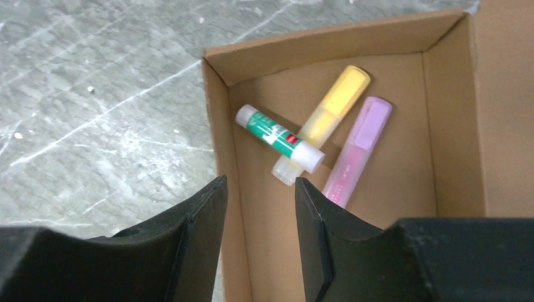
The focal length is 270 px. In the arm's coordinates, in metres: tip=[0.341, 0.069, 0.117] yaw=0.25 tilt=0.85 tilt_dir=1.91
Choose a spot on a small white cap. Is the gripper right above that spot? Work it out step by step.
Small white cap: pixel (247, 110)
Going straight down, the gripper lands at: (276, 168)
Offset right in the picture ≈ -0.025 m
Offset up in the picture ≈ 0.051 m
Picture right, in the arm's axes = (cos(yaw), sin(yaw)) = (cos(0.25), sin(0.25)) = (0.969, 0.247)
Picture up, in the arm's axes = (-sin(yaw), cos(yaw)) = (-0.247, 0.969)
Move = offset right × picture right + offset up × picture up = -0.025 × (0.969, 0.247) + 0.051 × (-0.247, 0.969) = (-0.037, 0.043) m
New position = tip + move = (0.341, 0.069) + (-0.037, 0.043) = (0.304, 0.112) m
Length of the move = √((-0.037)² + 0.043²) = 0.057 m
Lined up (within 0.02 m)? 0.057 ≥ 0.02, so no
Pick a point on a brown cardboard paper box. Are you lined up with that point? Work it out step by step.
Brown cardboard paper box: pixel (448, 59)
Going straight down, the gripper lands at: (276, 168)
Offset right in the picture ≈ 0.132 m
Offset up in the picture ≈ 0.086 m
Picture right, in the arm's axes = (cos(yaw), sin(yaw)) = (cos(0.25), sin(0.25)) = (0.969, 0.247)
Picture up, in the arm's axes = (-sin(yaw), cos(yaw)) = (-0.247, 0.969)
Move = offset right × picture right + offset up × picture up = 0.132 × (0.969, 0.247) + 0.086 × (-0.247, 0.969) = (0.107, 0.116) m
New position = tip + move = (0.341, 0.069) + (0.107, 0.116) = (0.448, 0.185) m
Length of the move = √(0.107² + 0.116²) = 0.158 m
Lined up (within 0.02 m)? 0.158 ≥ 0.02, so no
